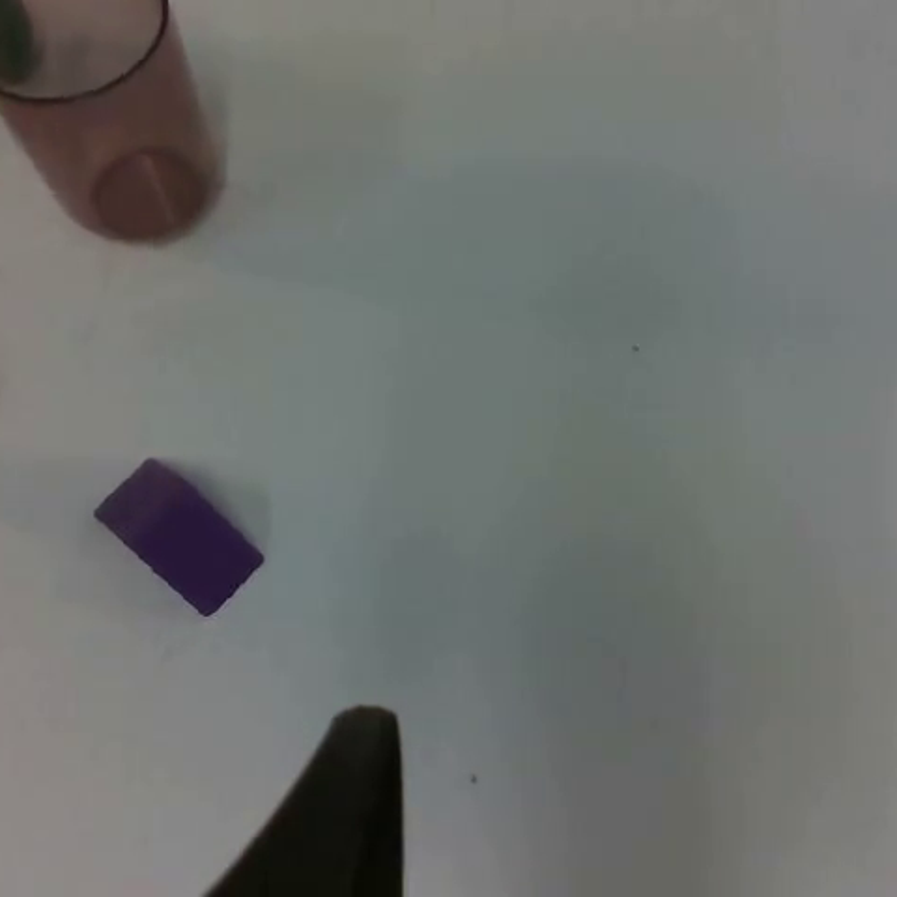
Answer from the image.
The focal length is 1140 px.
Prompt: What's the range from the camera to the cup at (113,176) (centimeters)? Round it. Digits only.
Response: 40

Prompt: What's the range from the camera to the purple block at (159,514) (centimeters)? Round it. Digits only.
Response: 37

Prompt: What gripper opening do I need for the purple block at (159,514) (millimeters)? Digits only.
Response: 29

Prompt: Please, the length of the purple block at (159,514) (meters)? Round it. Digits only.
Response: 0.06

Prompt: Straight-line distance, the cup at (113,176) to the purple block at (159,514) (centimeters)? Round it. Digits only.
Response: 12

